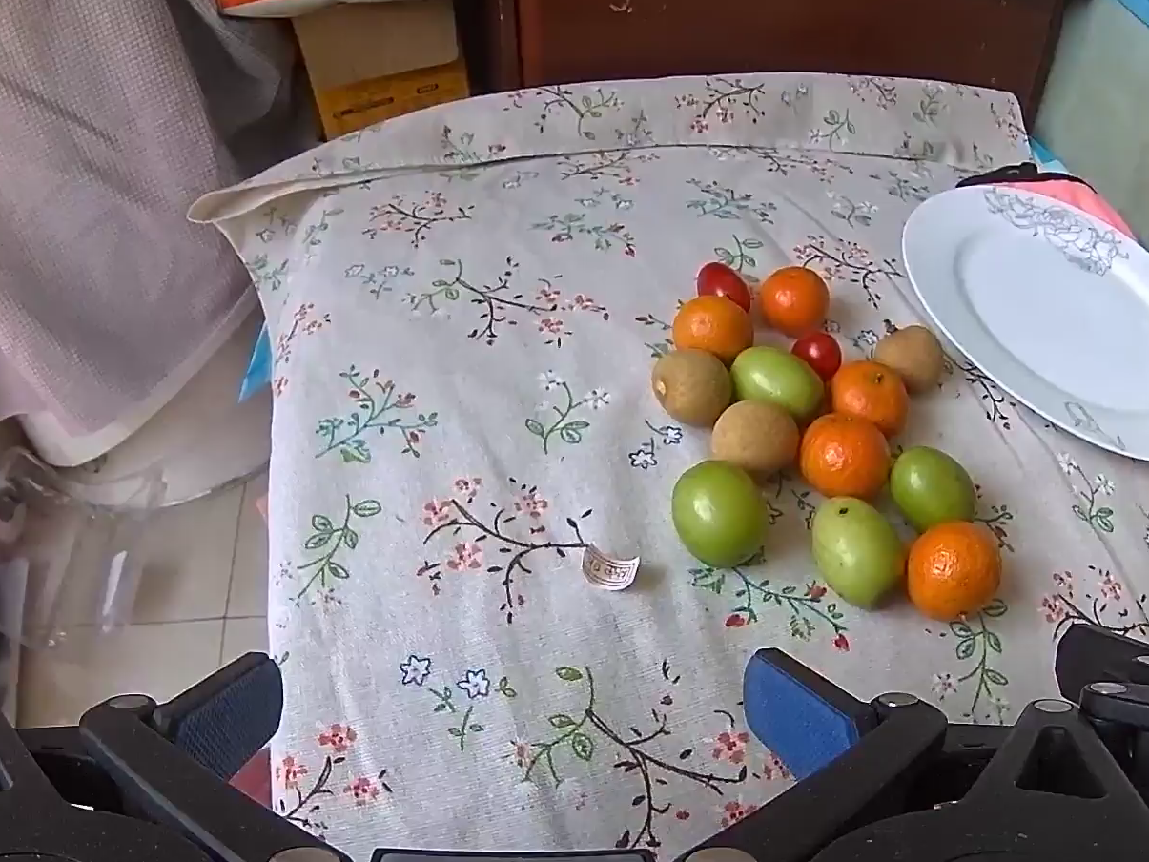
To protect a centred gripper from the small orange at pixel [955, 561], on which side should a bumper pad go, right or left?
Right.

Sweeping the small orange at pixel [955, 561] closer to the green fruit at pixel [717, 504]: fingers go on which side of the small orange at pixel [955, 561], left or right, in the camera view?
Right.

